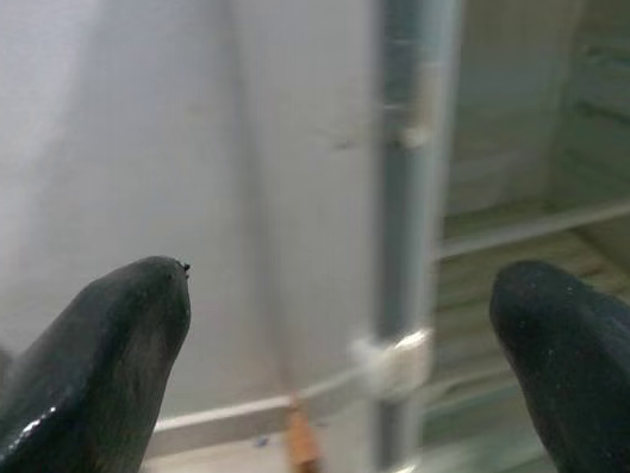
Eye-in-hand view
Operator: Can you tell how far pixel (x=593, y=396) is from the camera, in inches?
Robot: 2.6 inches
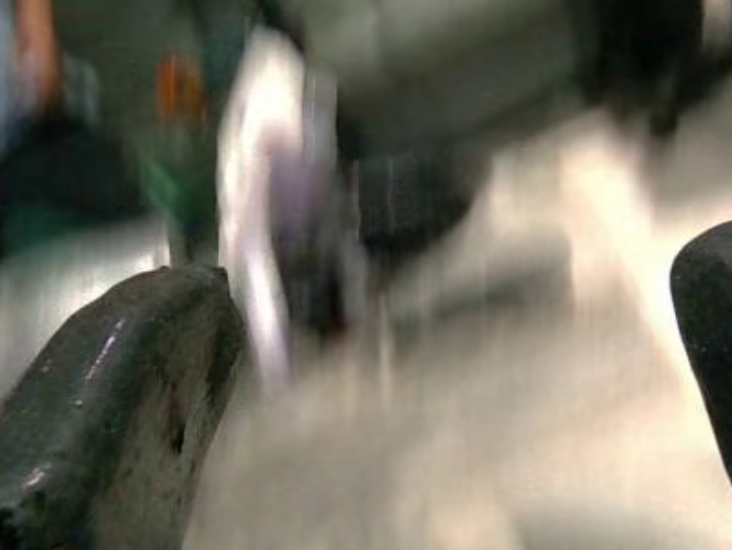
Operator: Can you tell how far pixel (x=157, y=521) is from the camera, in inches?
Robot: 3.1 inches
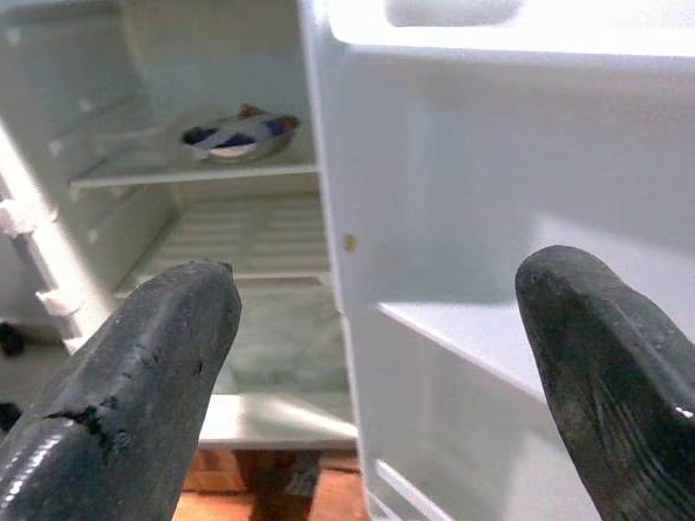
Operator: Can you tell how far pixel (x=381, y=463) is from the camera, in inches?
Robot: 19.3 inches
